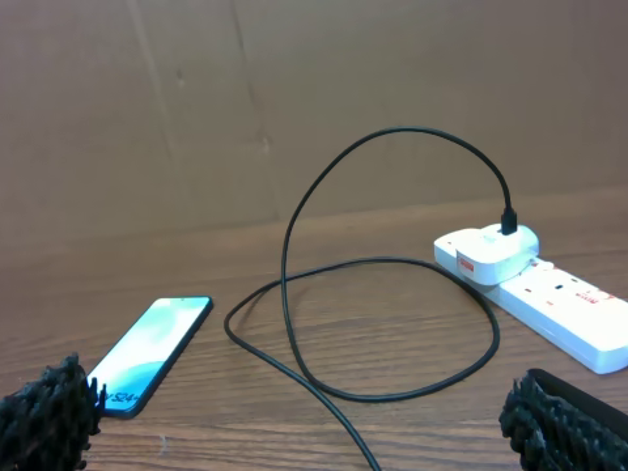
Say the depth of pixel (224, 139). (in cm)
61.1
What is the distance between the camera and pixel (469, 364)? (in cm)
32.8
distance from camera to pixel (39, 47)? (in cm)
59.4
